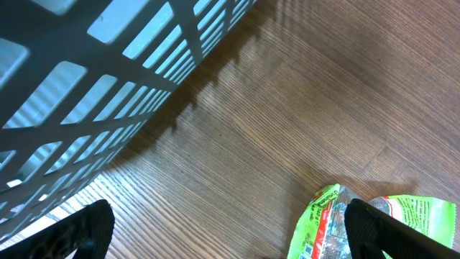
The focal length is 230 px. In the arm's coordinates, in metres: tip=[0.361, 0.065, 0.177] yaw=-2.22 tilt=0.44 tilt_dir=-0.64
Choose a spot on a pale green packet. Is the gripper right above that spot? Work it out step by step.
Pale green packet: at (425, 213)
Going straight down, the gripper lands at: (230, 155)
Error right in the image ~ 0.226 m
Error up in the image ~ -0.063 m
Image right, in the arm's axes = (cos(yaw), sin(yaw)) = (cos(-2.22), sin(-2.22)) = (-0.605, -0.797)
Image up, in the arm's axes = (-sin(yaw), cos(yaw)) = (0.797, -0.605)
Move = error right * image right + error up * image up = 0.226 * (-0.605, -0.797) + (-0.063) * (0.797, -0.605) = (-0.187, -0.142) m
New position = tip + move = (0.361, 0.065) + (-0.187, -0.142) = (0.174, -0.077) m
Distance to move = sqrt((-0.187)**2 + (-0.142)**2) = 0.235 m
Lined up (within 0.02 m)? 0.235 >= 0.02, so no
